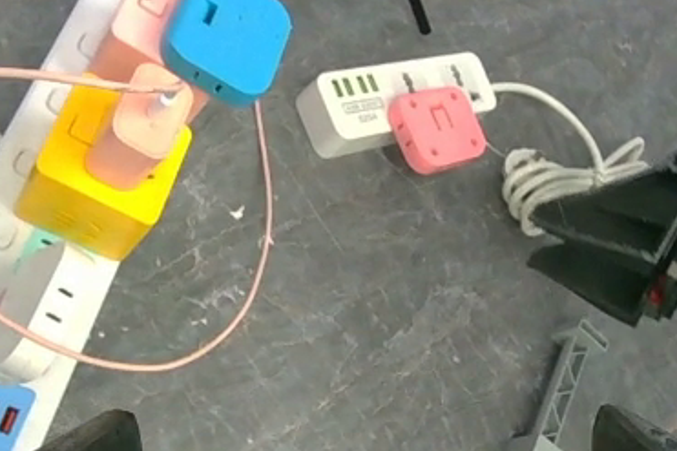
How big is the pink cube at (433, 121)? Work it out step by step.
Real size ≈ 5.6 cm
Opposite edges: (422, 91), (450, 166)
Size in the image = sqrt((450 - 422)^2 + (166 - 91)^2) = 80 px
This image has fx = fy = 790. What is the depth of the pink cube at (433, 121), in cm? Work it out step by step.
Depth = focal length * real size / size in the image = 790 * 5.6 / 80 = 55.3 cm
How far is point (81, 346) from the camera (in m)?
0.40
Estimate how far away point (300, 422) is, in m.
0.48
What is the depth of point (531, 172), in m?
0.61
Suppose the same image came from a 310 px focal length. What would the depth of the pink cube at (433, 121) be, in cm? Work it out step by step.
Depth = focal length * real size / size in the image = 310 * 5.6 / 80 = 21.7 cm
